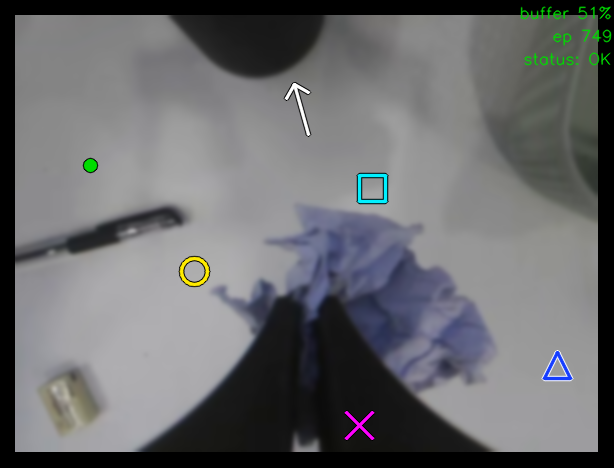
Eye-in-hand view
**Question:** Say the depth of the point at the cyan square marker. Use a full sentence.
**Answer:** The camera depth at the point at the cyan square marker is 0.259 m.

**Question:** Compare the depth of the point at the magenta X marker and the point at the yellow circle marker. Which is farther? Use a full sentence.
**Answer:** As for the point at the magenta X marker and the point at the yellow circle marker, the farther away is the point at the yellow circle marker.

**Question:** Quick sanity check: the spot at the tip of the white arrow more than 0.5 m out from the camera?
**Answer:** Nope.

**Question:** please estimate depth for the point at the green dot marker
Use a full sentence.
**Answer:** Along the camera's viewing axis, the point at the green dot marker is 0.269 m out.

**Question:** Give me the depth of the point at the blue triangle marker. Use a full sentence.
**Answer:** The depth of the point at the blue triangle marker is 0.258 m.

